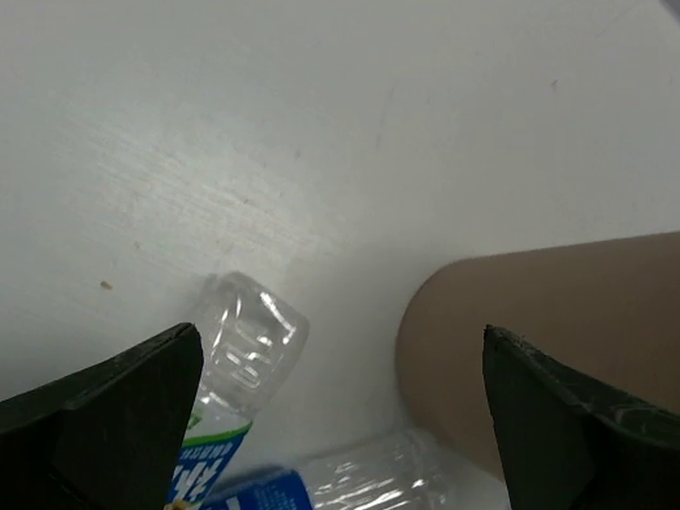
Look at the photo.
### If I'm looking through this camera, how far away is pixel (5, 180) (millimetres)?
About 293mm.

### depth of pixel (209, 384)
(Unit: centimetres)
Roughly 33.4cm from the viewpoint.

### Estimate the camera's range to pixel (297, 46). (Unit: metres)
0.365m.

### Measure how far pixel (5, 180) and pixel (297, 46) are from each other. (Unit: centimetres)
It comes to 20.2cm.

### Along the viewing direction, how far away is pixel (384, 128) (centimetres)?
It's about 39.1cm away.

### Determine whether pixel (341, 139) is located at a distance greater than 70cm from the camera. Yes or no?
No

